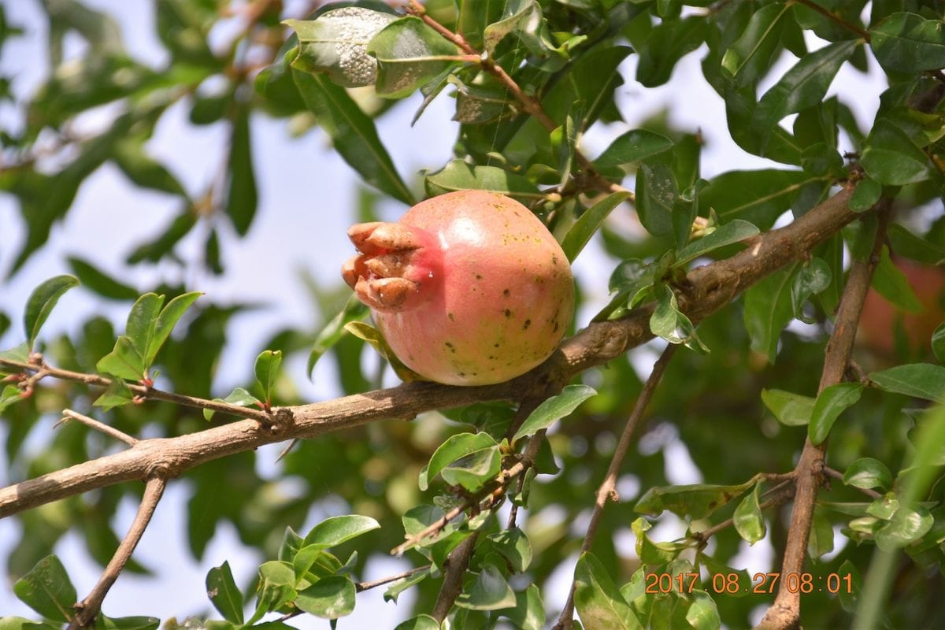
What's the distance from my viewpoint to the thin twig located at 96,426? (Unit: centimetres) Depth: 52.9 cm.
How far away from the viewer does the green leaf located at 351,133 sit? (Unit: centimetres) That's 65.1 cm.
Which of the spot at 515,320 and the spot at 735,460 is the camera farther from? The spot at 735,460 is further.
